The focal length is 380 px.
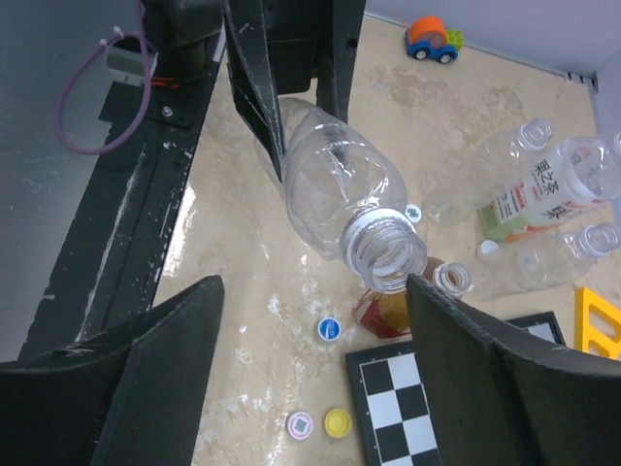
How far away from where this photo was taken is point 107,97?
20.09 inches

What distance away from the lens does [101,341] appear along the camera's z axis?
85 millimetres

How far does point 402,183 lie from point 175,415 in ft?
0.433

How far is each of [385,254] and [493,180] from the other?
1.158 ft

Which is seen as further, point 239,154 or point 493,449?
point 239,154

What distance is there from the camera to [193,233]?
481 millimetres

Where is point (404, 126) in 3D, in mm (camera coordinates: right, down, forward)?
(140, -182, 619)

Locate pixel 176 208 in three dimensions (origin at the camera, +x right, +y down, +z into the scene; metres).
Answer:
(-0.181, -0.039, 0.484)

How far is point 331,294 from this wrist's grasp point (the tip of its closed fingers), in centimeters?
35.0

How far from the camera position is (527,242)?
0.431 metres

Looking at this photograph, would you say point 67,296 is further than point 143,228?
No

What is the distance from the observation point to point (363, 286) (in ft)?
1.666

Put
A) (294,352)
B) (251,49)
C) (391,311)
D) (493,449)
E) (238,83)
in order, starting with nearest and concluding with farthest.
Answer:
(493,449) → (251,49) → (238,83) → (391,311) → (294,352)

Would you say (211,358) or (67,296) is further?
(67,296)

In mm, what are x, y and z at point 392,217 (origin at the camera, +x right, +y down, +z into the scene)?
(30, -8, 155)

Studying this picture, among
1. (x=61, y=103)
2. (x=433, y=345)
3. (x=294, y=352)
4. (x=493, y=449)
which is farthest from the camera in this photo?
(x=61, y=103)

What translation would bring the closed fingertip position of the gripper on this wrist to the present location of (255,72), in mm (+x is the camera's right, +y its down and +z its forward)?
(-36, -119, 81)

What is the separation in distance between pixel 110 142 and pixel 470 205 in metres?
0.477

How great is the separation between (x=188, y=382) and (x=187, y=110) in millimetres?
498

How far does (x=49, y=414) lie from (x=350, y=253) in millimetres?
115

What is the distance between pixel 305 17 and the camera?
24.1cm

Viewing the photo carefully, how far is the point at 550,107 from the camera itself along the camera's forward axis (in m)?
0.720

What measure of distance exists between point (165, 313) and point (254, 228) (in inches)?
15.81

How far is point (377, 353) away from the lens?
46.0cm

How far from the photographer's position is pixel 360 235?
153 millimetres

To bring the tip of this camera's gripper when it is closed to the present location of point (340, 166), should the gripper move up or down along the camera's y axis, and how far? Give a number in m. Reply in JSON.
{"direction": "up", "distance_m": 0.052}

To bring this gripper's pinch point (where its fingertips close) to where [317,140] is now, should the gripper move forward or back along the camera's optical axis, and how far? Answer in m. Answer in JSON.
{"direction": "forward", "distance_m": 0.046}
